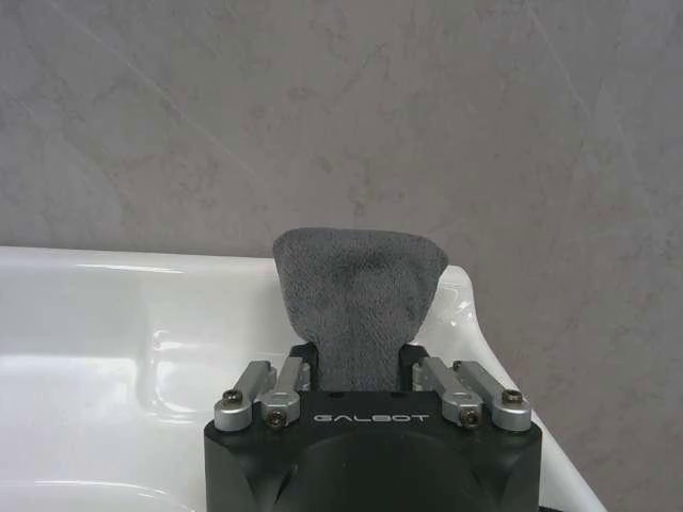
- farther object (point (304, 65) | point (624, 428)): Point (624, 428).
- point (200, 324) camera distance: 0.259 meters.
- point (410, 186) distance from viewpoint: 0.282 meters.
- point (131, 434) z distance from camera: 0.226 meters.
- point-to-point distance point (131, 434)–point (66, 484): 0.035 meters.
